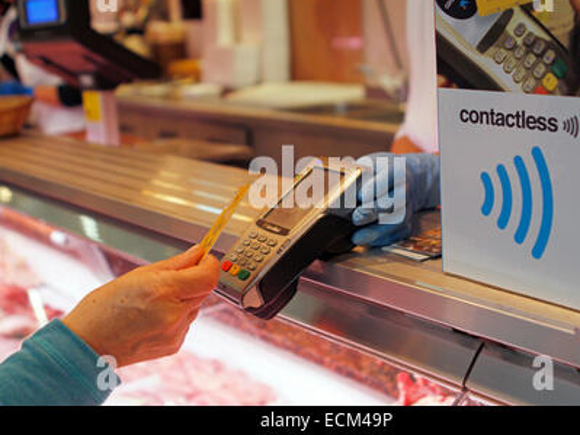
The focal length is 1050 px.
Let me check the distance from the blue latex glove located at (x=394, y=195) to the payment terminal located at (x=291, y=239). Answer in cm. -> 11 centimeters
